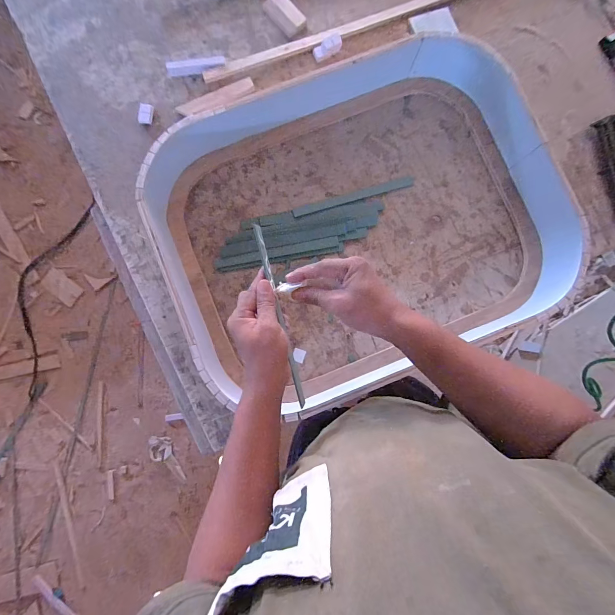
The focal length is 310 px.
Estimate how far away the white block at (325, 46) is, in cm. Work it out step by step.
Opposite edges: (313, 56), (341, 39)
True size ≈ 6.9 cm
Apparent size = √((341 - 313)² + (56 - 39)²) = 33 px
Depth = focal length · true size / apparent size = 310 · 6.9 / 33 = 64.8 cm
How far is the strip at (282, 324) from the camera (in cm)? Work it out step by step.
Opposite edges: (255, 223), (304, 407)
True size ≈ 25.9 cm
Apparent size = √((304 - 255)² + (407 - 223)²) = 190 px
Depth = focal length · true size / apparent size = 310 · 25.9 / 190 = 42.3 cm
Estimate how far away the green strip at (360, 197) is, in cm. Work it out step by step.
Opposite edges: (292, 215), (413, 179)
True size ≈ 25.7 cm
Apparent size = √((413 - 292)² + (215 - 179)²) = 126 px
Depth = focal length · true size / apparent size = 310 · 25.7 / 126 = 63.2 cm
